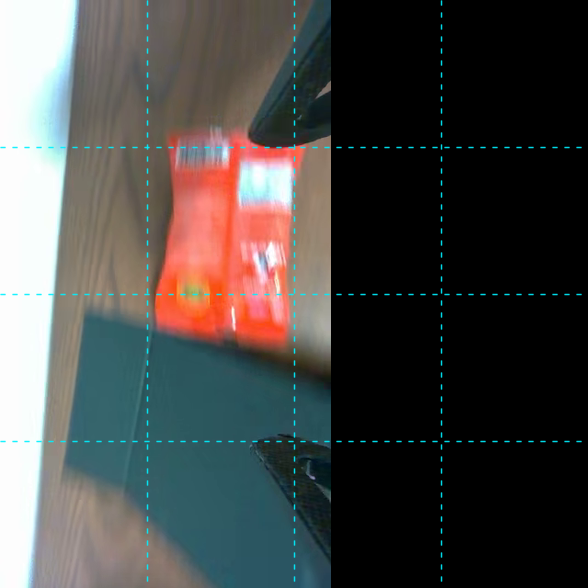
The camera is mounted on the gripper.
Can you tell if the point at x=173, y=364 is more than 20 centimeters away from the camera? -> Yes
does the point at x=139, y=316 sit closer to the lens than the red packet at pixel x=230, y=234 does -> No
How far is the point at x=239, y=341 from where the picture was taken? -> 27.1 centimeters
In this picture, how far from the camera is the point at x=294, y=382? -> 25.3 centimeters
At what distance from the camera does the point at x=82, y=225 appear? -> 31.0 centimeters
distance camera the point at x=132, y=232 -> 29.4 centimeters
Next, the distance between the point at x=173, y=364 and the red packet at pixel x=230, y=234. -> 13.6 centimeters
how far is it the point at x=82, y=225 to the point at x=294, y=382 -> 25.2 centimeters
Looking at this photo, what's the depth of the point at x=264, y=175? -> 22.5 centimeters
